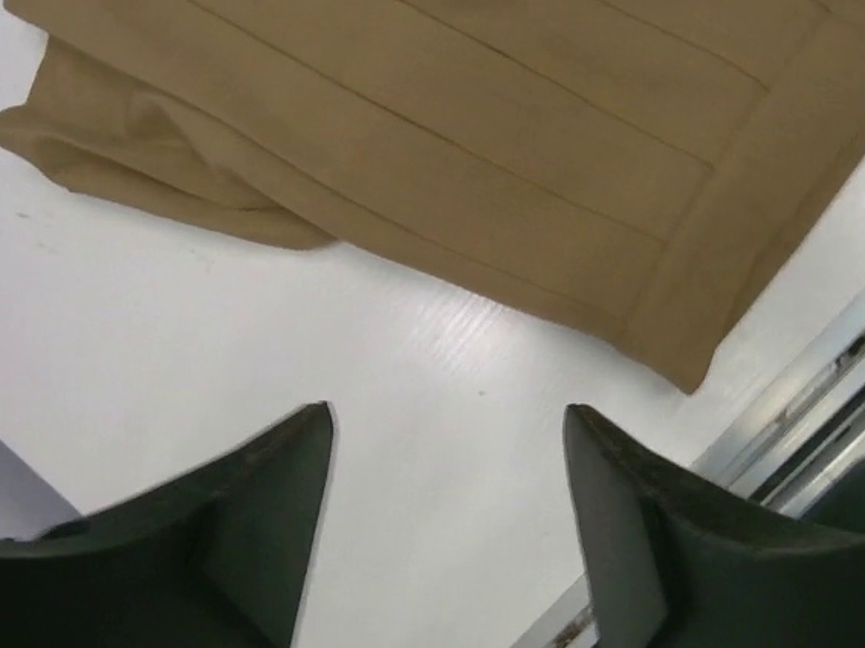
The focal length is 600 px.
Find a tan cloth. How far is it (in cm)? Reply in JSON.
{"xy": [604, 152], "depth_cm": 27.9}
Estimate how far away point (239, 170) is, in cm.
31.1
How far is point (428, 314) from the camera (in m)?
0.314
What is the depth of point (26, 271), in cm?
36.6
